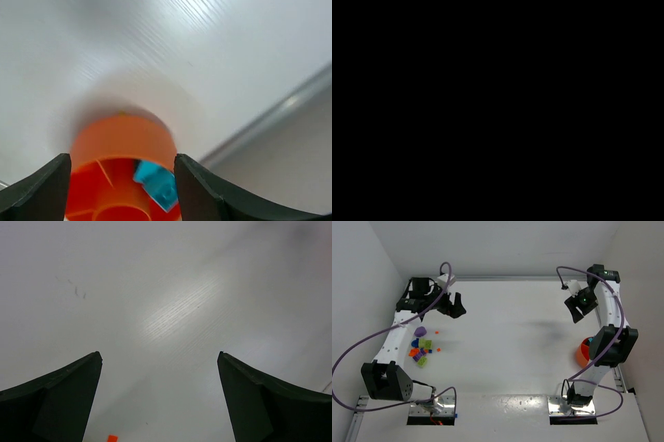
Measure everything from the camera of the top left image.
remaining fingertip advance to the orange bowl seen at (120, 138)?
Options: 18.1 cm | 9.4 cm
9.4 cm

